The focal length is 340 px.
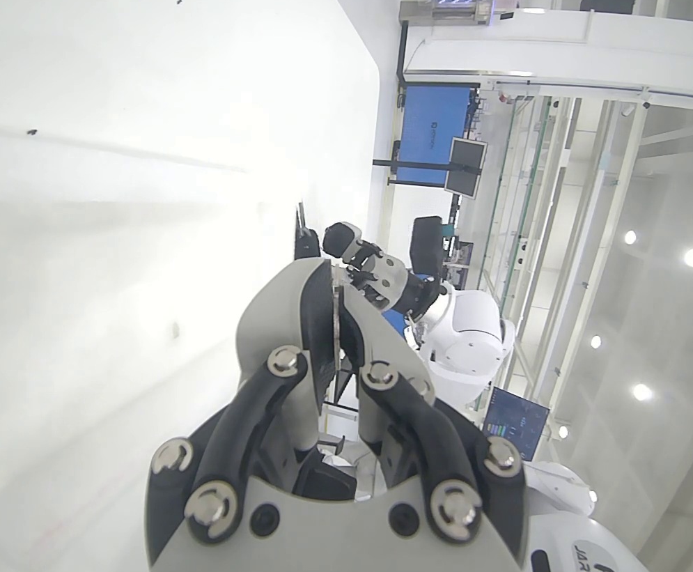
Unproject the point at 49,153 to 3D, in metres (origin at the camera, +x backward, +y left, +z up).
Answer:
(-0.134, 0.131, 0.058)

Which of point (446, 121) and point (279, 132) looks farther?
point (446, 121)

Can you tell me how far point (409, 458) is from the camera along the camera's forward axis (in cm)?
7.6

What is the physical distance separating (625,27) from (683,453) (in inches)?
186.67

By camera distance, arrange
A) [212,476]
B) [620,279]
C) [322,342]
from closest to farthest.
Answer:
[212,476]
[322,342]
[620,279]

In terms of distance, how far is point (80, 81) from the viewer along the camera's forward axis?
145 millimetres

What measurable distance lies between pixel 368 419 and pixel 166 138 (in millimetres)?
209

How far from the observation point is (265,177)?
1.084 ft

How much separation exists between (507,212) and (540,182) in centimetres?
63.2

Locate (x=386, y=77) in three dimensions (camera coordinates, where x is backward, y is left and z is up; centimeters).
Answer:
(-367.5, -44.9, 234.0)

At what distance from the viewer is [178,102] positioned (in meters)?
0.207

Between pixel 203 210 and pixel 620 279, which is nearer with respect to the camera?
pixel 203 210

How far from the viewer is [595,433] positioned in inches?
185.55

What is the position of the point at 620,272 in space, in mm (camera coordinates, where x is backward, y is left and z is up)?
(-4543, -3763, 194)

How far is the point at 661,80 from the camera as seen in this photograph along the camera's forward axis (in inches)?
128.84

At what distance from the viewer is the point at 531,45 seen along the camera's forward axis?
3573 mm

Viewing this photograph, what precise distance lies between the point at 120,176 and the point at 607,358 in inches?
233.61

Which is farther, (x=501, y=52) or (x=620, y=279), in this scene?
(x=620, y=279)

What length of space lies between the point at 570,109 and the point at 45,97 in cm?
586.2

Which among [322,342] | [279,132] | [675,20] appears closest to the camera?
[322,342]

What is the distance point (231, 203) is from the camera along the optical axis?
0.272 m

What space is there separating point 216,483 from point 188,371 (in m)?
0.202

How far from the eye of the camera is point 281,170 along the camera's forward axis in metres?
0.364
